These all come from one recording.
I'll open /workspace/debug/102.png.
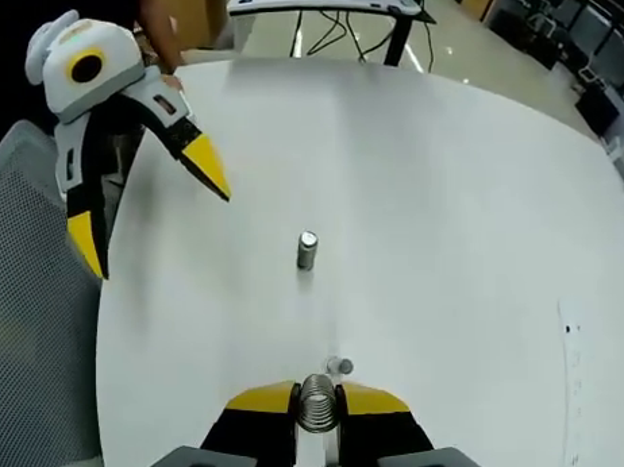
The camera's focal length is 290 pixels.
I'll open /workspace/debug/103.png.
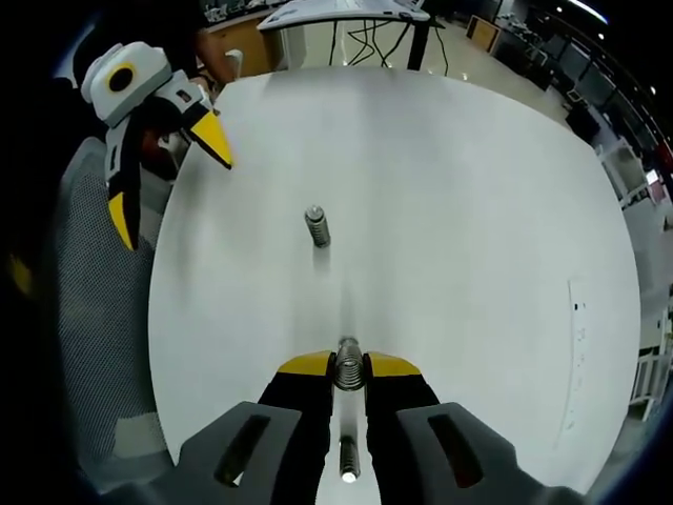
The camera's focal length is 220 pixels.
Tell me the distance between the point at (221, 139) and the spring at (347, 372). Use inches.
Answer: 6.5 in
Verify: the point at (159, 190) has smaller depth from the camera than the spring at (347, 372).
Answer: Nope
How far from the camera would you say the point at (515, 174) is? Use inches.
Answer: 9.9 in
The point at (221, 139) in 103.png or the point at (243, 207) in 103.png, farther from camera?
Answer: The point at (243, 207) in 103.png
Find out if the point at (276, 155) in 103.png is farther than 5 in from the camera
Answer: Yep
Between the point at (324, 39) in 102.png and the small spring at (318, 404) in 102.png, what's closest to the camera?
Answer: The small spring at (318, 404) in 102.png
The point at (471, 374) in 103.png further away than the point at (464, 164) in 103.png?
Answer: Nope
